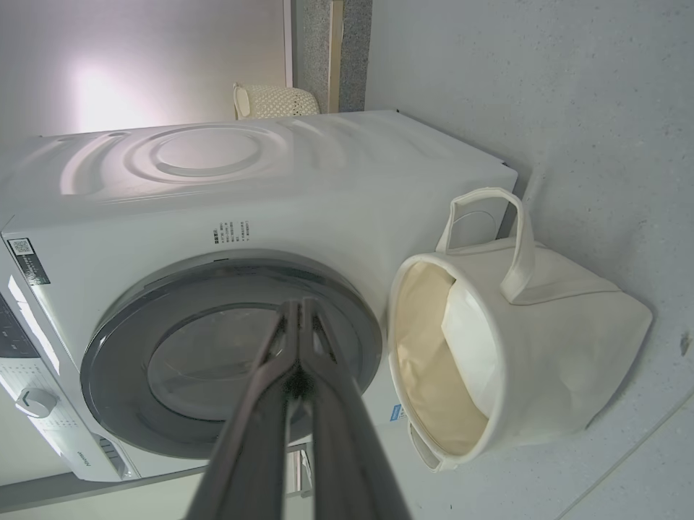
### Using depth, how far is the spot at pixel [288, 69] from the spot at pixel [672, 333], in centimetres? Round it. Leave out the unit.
121

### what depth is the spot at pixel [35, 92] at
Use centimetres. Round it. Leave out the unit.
94

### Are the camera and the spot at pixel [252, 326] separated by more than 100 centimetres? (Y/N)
N

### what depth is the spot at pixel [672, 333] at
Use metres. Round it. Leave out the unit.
0.45

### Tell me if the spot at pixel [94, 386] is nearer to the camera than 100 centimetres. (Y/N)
Y

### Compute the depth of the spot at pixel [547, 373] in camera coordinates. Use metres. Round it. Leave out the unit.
0.39

